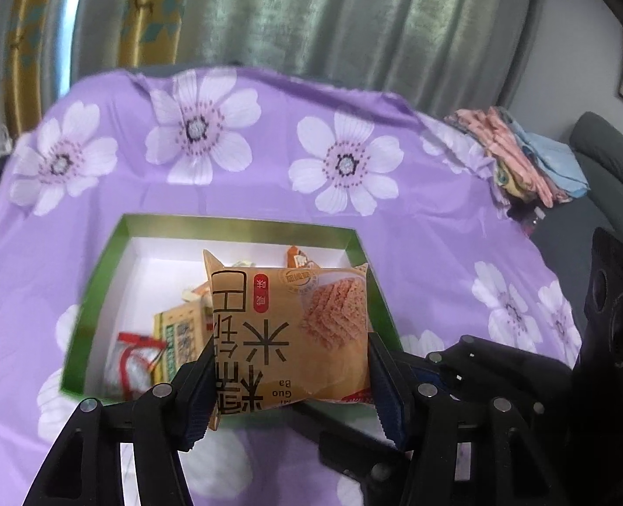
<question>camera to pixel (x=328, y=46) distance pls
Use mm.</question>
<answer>About 743 mm from the camera.</answer>
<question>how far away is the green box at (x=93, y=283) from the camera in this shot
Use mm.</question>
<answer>The depth is 176 mm.</answer>
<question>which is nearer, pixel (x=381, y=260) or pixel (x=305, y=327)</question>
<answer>That's pixel (x=305, y=327).</answer>
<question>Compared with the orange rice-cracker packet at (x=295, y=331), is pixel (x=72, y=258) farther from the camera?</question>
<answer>yes</answer>
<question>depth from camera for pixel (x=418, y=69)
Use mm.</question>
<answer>I'd estimate 846 mm.</answer>
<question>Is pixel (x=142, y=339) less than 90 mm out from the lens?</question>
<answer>no</answer>
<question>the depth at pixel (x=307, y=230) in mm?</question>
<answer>308 mm or so.</answer>
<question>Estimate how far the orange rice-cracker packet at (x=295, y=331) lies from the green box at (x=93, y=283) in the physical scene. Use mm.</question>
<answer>Roughly 198 mm in a straight line.</answer>
